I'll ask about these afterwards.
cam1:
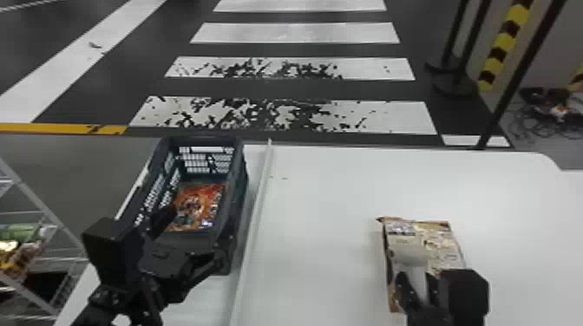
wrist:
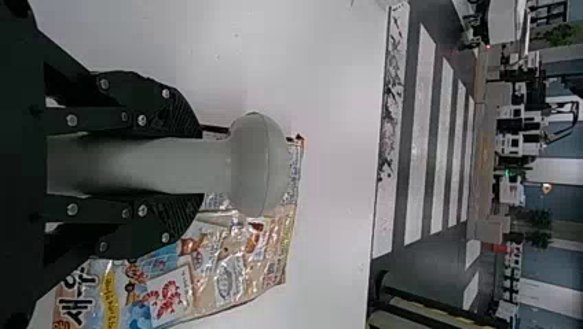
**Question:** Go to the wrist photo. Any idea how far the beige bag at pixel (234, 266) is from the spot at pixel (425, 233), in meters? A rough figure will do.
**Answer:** 3.7

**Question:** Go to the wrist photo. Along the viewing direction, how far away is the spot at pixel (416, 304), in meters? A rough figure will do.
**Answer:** 2.6

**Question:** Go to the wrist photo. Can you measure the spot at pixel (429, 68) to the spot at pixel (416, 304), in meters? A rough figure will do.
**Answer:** 2.5

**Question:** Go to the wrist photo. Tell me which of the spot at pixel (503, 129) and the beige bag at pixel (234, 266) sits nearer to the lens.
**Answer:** beige bag at pixel (234, 266)

